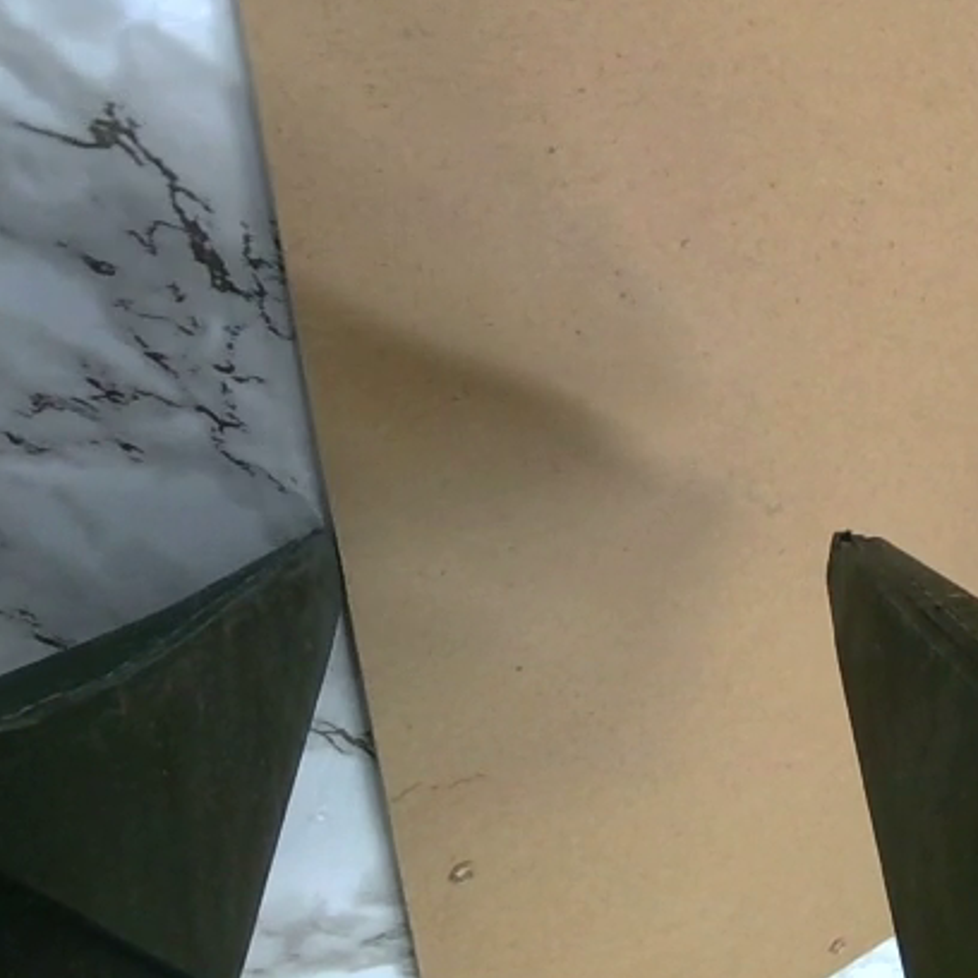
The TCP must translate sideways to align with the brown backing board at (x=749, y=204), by 3 cm right.
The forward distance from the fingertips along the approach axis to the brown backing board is 6 cm.
